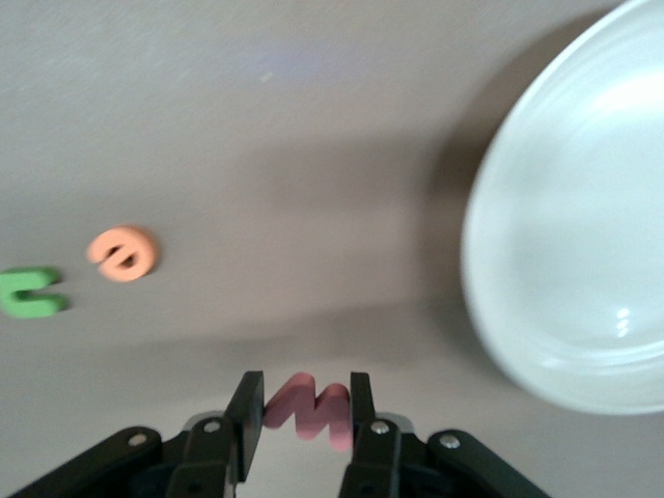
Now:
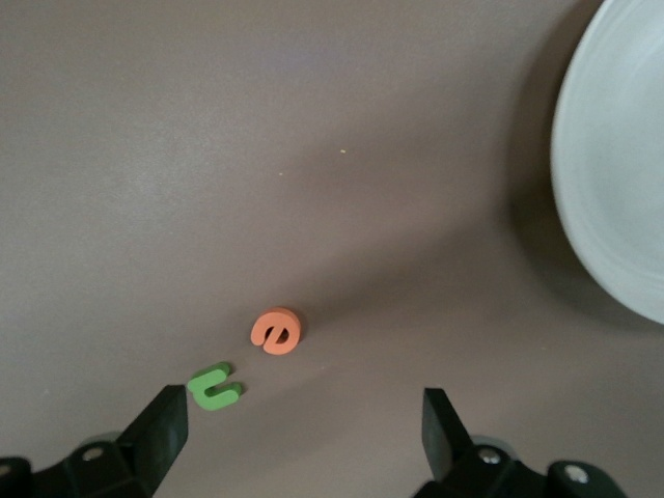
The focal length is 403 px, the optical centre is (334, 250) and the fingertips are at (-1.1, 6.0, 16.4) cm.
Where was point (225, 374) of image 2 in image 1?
[46, 281]
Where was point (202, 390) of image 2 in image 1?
[11, 291]
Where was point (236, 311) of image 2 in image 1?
[82, 213]
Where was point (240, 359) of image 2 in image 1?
[70, 270]
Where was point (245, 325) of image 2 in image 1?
[88, 233]
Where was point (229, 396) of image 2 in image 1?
[42, 309]
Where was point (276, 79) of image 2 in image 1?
out of view
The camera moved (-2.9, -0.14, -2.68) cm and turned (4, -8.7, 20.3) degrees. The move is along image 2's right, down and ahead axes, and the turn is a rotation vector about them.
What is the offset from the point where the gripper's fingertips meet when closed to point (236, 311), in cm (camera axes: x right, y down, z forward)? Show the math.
In image 1: (82, 213)
Lens distortion: small
Corrected for the turn = (82, 213) rotated by (-4, 8.7, -20.3) degrees = (166, 315)
Disparity in x = 166 - 236 = -70 px
Pixels from centre = 166 - 334 = -168 px
Depth = (focal length * move right - pixels from centre * move ahead) / disparity = (403 * (-2.9) - (-168) * (-2.68)) / (-70) = (-1168.7 - 450.24) / (-70) = -1618.94 / (-70) = 23.1 cm
Right of the camera = (x - centre x) * depth / focal length = (236 - 334) * 23.1 / 403 = -5.6 cm
Down from the camera = (y - centre y) * depth / focal length = (311 - 250) * 23.1 / 403 = 3.5 cm
From the fingertips = (right, down, depth) - fingertips = (-5.6, 3.5, 23.1) - (-1.1, 6.0, 16.4) = (-4.5, -2.5, 6.7) cm
Between the fingers? no
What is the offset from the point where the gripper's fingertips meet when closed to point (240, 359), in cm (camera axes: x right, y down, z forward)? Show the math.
In image 1: (70, 270)
Lens distortion: small
Corrected for the turn = (70, 270) rotated by (-4, 8.7, -20.3) degrees = (172, 370)
Disparity in x = 172 - 240 = -68 px
Pixels from centre = 172 - 334 = -162 px
Depth = (focal length * move right - pixels from centre * move ahead) / disparity = (403 * (-2.9) - (-162) * (-2.68)) / (-68) = (-1168.7 - 434.16) / (-68) = -1602.86 / (-68) = 23.6 cm
Right of the camera = (x - centre x) * depth / focal length = (240 - 334) * 23.6 / 403 = -5.5 cm
Down from the camera = (y - centre y) * depth / focal length = (359 - 250) * 23.6 / 403 = 6.4 cm
From the fingertips = (right, down, depth) - fingertips = (-5.5, 6.4, 23.6) - (-1.1, 6.0, 16.4) = (-4.4, 0.4, 7.2) cm
Between the fingers? no
